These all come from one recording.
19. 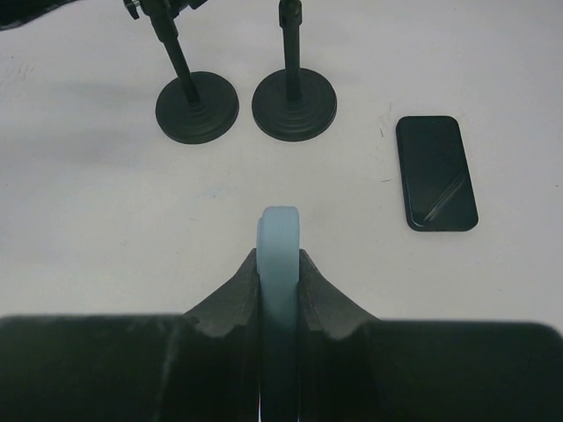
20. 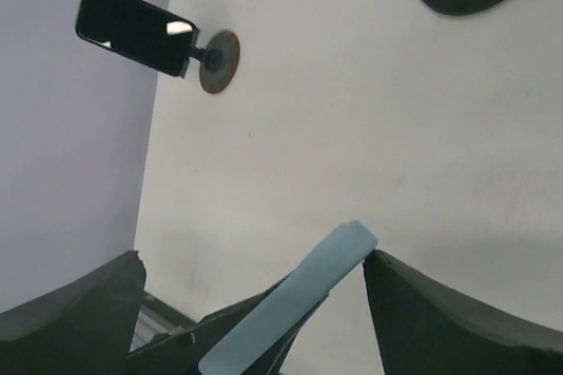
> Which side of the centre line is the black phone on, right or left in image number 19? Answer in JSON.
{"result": "right"}
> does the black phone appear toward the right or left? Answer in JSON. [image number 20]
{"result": "left"}
